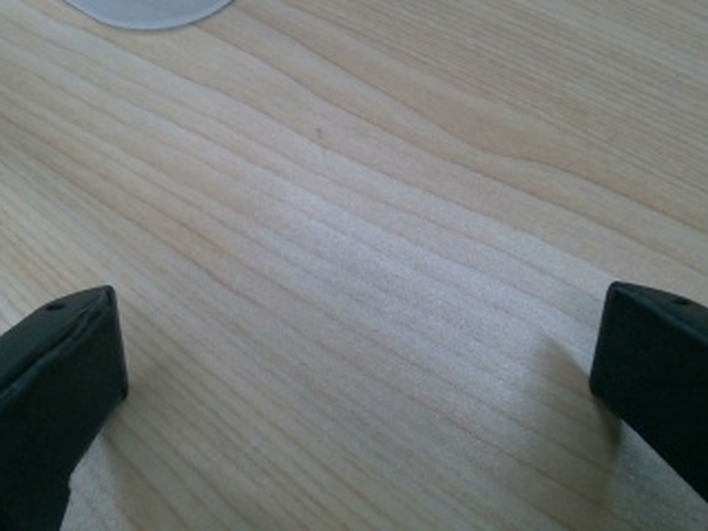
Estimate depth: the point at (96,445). Around 0.09 m.
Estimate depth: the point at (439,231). Around 0.11 m.
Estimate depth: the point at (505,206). Around 0.12 m.
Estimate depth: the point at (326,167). Around 0.12 m.
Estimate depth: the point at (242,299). Around 0.10 m.
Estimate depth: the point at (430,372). Around 0.10 m.
